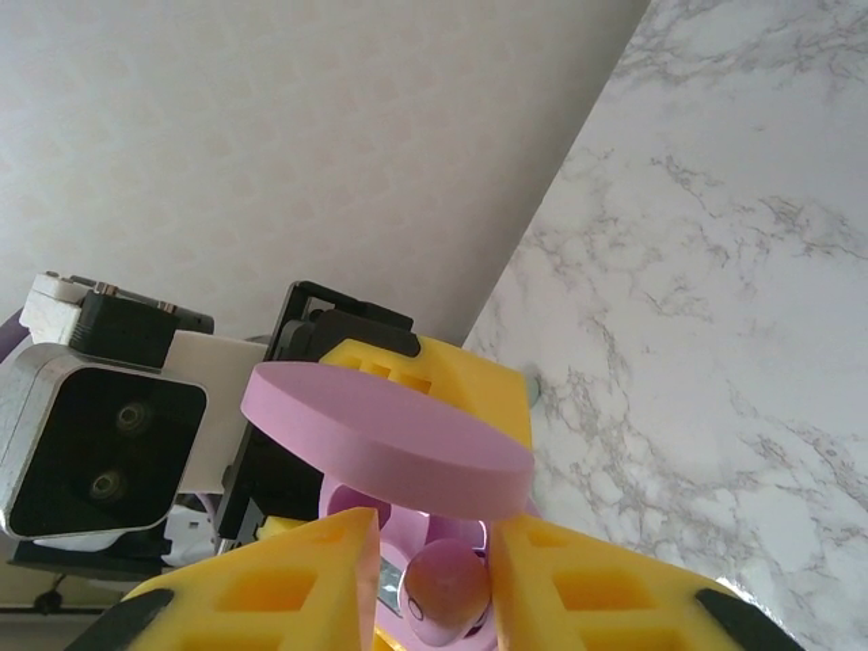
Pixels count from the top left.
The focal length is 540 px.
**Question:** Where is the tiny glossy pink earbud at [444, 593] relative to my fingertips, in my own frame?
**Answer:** right: 0.1 cm / down: 0.9 cm / back: 0.5 cm

